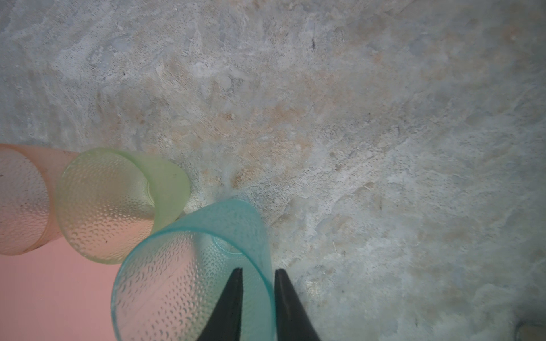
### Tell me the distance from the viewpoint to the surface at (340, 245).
The depth is 0.197 m.

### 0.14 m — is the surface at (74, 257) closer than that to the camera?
nope

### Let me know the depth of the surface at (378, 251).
The depth is 0.194 m.

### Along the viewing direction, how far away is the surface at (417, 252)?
Roughly 0.191 m.

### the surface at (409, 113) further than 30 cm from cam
nope

